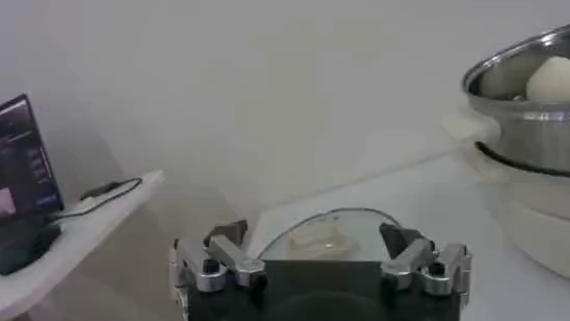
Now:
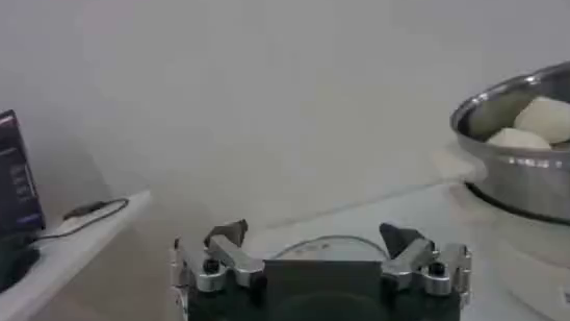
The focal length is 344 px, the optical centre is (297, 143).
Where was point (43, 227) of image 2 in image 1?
[61, 208]
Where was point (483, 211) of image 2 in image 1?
[495, 171]
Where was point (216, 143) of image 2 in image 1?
[225, 121]
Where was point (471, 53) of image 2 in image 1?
[482, 18]
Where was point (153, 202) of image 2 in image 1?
[166, 182]
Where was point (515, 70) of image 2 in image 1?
[527, 34]
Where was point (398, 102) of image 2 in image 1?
[407, 73]
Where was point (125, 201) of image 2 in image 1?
[139, 180]
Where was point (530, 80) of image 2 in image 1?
[545, 40]
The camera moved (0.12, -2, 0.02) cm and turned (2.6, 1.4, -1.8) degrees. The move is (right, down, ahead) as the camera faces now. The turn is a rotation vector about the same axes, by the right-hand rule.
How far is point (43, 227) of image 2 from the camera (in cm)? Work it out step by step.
Match in image 1: (61, 208)
Lens distortion: small
Corrected for the turn = (61, 208) rotated by (-2.6, -1.4, 1.8) degrees = (44, 218)
Parallax in y = 218 - 227 = -9 px, too small to triangulate
Depth ≈ 68.7 cm
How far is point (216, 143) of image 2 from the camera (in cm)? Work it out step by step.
Match in image 1: (225, 121)
Lens distortion: small
Corrected for the turn = (225, 121) rotated by (-2.6, -1.4, 1.8) degrees = (217, 134)
Parallax in y = 134 - 143 = -9 px, too small to triangulate
Depth ≈ 78.0 cm
